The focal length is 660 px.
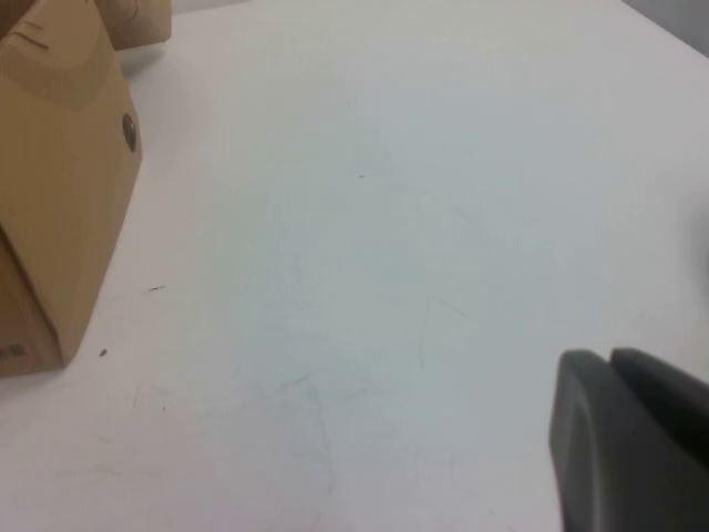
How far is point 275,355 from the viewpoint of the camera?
313mm

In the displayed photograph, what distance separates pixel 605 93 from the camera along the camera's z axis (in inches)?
18.79

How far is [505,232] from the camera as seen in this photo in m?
0.367

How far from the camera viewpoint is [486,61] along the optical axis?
54.0 centimetres

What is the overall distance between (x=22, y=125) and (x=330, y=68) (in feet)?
1.065

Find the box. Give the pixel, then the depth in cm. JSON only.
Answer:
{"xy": [61, 200], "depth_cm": 31.1}

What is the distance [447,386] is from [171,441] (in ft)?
0.390

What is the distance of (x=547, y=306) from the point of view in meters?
0.319

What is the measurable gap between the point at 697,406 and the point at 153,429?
23.9 centimetres

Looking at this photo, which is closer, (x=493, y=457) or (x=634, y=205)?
(x=493, y=457)

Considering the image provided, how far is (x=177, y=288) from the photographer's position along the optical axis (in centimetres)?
35.7

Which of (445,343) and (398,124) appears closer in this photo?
(445,343)

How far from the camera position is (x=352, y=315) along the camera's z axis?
12.91 inches

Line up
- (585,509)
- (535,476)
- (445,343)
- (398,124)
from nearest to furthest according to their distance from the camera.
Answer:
(585,509), (535,476), (445,343), (398,124)

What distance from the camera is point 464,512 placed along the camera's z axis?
24.3 centimetres

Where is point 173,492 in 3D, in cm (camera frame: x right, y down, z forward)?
(-6.7, 8.5, 26.1)

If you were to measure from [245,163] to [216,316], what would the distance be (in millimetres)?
150

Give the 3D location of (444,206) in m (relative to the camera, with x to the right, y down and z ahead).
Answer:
(0.059, -0.039, 0.392)
